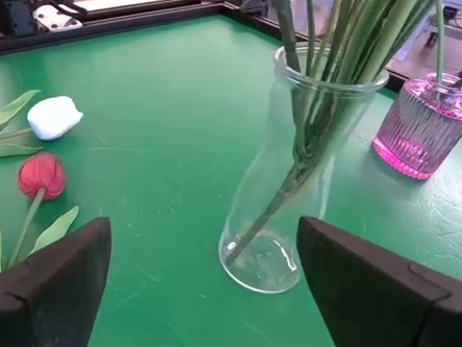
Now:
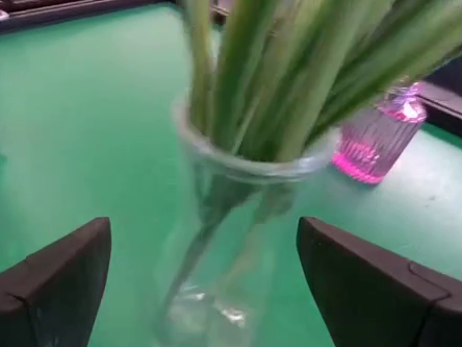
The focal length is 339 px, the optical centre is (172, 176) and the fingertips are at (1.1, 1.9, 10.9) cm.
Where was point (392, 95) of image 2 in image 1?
[444, 95]
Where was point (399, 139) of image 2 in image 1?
[446, 138]
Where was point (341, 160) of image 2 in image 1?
[390, 157]
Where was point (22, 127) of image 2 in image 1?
[103, 115]
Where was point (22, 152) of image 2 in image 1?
[105, 135]
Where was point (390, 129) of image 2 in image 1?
[439, 129]
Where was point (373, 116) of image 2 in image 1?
[423, 115]
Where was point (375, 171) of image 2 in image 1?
[423, 168]
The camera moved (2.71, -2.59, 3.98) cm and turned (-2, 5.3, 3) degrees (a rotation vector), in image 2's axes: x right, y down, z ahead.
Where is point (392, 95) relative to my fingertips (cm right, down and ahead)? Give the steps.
In image 1: (444, 95)
Lens distortion: small
Corrected for the turn = (444, 95) rotated by (2, -5.3, -3) degrees = (394, 76)
Parallax in y = 76 − 95 = -19 px
Pixels from centre = 76 − 176 = -100 px
Depth = (focal length × move down − pixels from centre × move ahead) ÷ parallax = (339 × (-2.59) − (-100) × 3.98) ÷ (-19) = (-878.01 − (-398)) ÷ (-19) = -480.01 ÷ (-19) = 25.3 cm
Right of the camera ≈ 16.6 cm
Down from the camera ≈ -6.1 cm
Offset = (right, down, depth) − fingertips = (16.6, -6.1, 25.3) − (1.1, 1.9, 10.9) = (15.5, -8.0, 14.4) cm
Between the fingers? no
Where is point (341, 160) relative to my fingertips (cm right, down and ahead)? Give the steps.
In image 1: (390, 157)
Lens distortion: small
Corrected for the turn = (390, 157) rotated by (2, -5.3, -3) degrees = (347, 136)
Parallax in y = 136 − 160 = -24 px
Pixels from centre = 136 − 176 = -40 px
Depth = (focal length × move down − pixels from centre × move ahead) ÷ parallax = (339 × (-2.59) − (-40) × 3.98) ÷ (-24) = (-878.01 − (-159.2)) ÷ (-24) = -718.81 ÷ (-24) = 30.0 cm
Right of the camera = (x − centre x) × depth ÷ focal length = (341 − 172) × 30.0 ÷ 339 = 15.0 cm
Down from the camera = (y − centre y) × depth ÷ focal length = (160 − 176) × 30.0 ÷ 339 = -1.4 cm
Offset = (right, down, depth) − fingertips = (15.0, -1.4, 30.0) − (1.1, 1.9, 10.9) = (13.9, -3.3, 19.1) cm
Between the fingers? no
